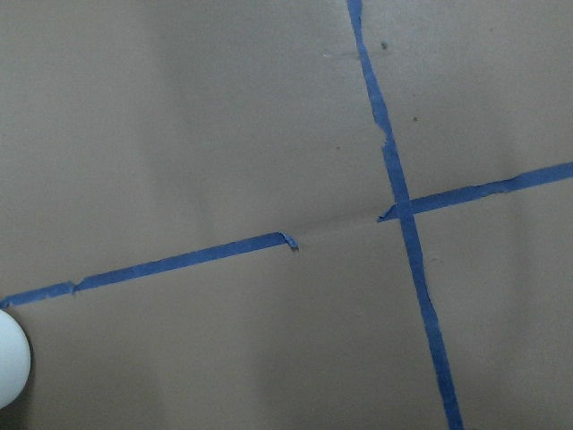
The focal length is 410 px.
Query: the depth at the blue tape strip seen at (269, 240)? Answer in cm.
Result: 30.5 centimetres
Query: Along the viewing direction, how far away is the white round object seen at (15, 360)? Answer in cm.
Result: 32.9 centimetres
